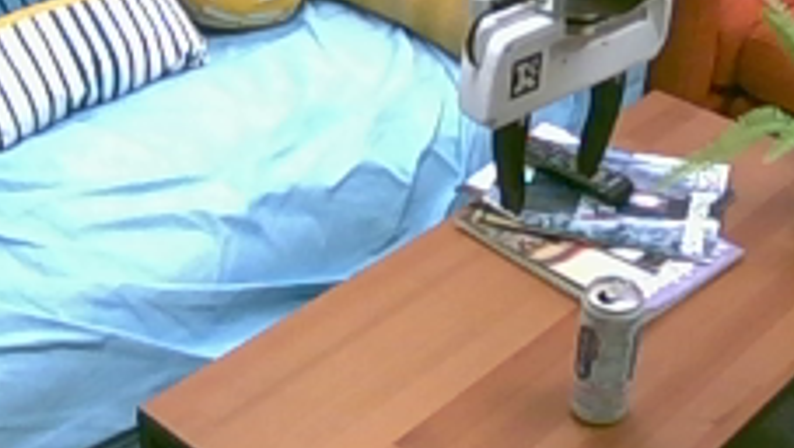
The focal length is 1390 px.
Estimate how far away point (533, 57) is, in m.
1.007
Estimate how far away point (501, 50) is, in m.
0.977
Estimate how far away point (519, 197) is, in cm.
108.5
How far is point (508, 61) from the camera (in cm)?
98.6
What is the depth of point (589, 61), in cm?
105.0
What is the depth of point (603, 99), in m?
1.103
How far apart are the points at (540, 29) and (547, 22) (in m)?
0.008
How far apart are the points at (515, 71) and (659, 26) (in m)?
0.158
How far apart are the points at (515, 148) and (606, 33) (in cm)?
11.1
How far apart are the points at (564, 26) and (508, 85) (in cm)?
6.2
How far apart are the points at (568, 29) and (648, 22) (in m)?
0.099
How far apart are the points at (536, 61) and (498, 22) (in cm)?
4.8
